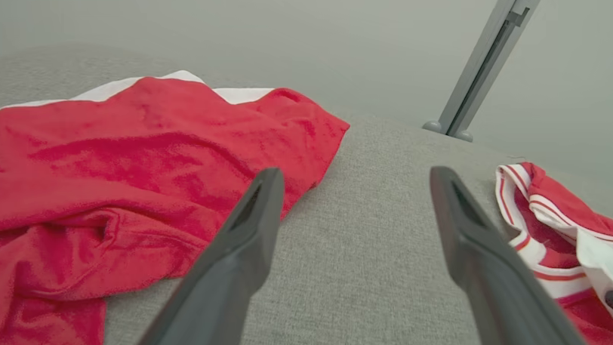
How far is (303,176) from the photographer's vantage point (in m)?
0.237

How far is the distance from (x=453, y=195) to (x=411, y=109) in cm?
67.6

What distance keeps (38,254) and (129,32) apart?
0.670 m

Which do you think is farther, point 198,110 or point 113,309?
point 198,110

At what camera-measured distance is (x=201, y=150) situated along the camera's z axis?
22.9cm

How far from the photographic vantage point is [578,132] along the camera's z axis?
69.0 centimetres

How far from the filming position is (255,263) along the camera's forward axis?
8.6cm

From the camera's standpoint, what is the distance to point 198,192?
0.220 metres

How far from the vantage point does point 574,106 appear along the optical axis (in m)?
0.662

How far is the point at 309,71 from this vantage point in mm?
713

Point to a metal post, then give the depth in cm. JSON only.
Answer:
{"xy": [515, 13], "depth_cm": 59.6}

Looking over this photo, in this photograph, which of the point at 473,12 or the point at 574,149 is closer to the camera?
the point at 473,12

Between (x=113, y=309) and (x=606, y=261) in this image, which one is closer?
(x=113, y=309)

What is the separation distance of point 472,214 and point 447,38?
64.7 centimetres

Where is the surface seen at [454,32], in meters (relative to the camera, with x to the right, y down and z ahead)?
(0.267, -0.254, 0.626)

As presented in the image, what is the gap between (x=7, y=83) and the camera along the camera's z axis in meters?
0.320

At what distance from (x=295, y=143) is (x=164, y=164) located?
77 mm

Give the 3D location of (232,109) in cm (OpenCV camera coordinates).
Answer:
(-4.8, -4.2, 25.7)
